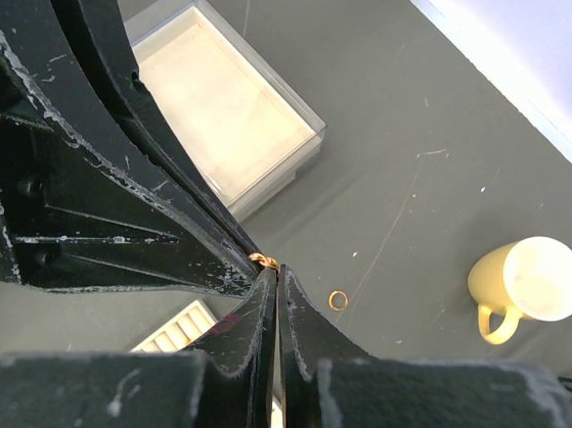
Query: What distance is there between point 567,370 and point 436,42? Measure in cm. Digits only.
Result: 45.0
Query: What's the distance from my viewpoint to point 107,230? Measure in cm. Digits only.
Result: 13.0
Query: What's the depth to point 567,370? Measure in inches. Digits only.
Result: 18.0
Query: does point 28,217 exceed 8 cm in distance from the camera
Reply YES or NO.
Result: YES
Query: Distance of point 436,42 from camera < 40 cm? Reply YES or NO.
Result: NO
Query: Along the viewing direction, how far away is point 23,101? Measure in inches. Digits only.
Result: 4.1
